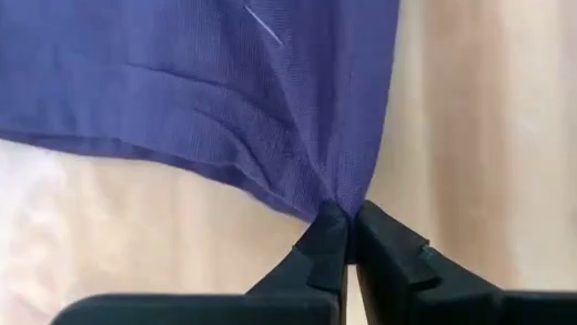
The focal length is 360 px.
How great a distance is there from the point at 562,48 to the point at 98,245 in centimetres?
19.1

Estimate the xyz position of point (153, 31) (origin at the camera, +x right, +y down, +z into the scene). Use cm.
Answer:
(-5.1, -5.0, 13.8)

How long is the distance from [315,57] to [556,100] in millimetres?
89

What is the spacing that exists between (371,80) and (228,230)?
0.077 m

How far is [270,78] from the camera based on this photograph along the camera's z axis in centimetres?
13.3

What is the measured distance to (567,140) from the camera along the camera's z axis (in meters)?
0.123

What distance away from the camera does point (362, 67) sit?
0.127 meters

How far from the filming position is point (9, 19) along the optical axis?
14.6cm

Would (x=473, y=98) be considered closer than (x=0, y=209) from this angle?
Yes

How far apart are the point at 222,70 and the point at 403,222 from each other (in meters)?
0.088

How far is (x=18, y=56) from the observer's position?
0.479 feet

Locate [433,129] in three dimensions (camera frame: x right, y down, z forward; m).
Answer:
(0.053, -0.012, 0.129)

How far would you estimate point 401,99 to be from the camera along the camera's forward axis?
0.426ft

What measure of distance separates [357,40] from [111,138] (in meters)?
0.101

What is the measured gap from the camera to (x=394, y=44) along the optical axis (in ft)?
0.419

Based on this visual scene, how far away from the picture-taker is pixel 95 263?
148mm

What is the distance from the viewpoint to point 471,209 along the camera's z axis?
0.420 ft

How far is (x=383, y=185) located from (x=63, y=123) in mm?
126

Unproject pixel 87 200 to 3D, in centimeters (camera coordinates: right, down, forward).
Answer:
(-7.9, 1.5, 14.7)
